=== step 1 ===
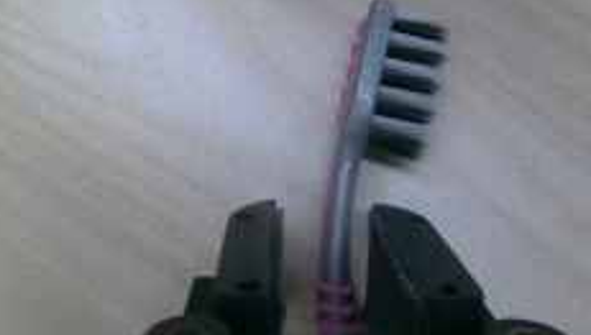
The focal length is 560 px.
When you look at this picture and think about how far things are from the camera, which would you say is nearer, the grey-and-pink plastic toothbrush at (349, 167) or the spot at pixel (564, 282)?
The grey-and-pink plastic toothbrush at (349, 167).
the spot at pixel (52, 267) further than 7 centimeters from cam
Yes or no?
Yes.
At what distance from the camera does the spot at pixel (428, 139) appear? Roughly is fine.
12 centimeters.
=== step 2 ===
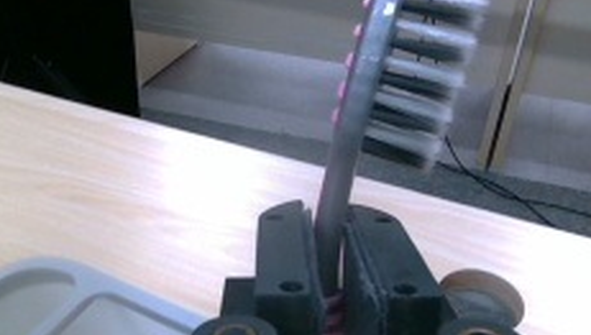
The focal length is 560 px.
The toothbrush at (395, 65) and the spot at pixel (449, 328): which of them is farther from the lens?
The toothbrush at (395, 65).
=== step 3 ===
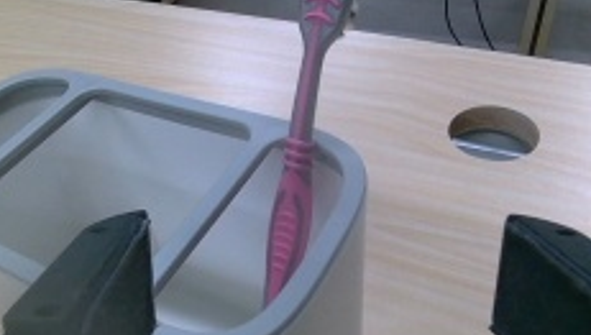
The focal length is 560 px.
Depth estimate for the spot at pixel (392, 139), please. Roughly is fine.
33 centimeters.
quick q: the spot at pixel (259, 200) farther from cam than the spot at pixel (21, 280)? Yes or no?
Yes.
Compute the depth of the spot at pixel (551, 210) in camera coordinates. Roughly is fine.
28 centimeters.
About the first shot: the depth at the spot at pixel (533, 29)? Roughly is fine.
12 centimeters.
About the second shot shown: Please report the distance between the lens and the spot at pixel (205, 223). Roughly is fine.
38 centimeters.
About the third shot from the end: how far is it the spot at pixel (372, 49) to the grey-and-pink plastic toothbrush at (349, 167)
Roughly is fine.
2 centimeters.
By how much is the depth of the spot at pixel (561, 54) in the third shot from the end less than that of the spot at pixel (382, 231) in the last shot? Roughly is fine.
16 centimeters.
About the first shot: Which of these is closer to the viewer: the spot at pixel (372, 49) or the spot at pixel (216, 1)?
The spot at pixel (372, 49).
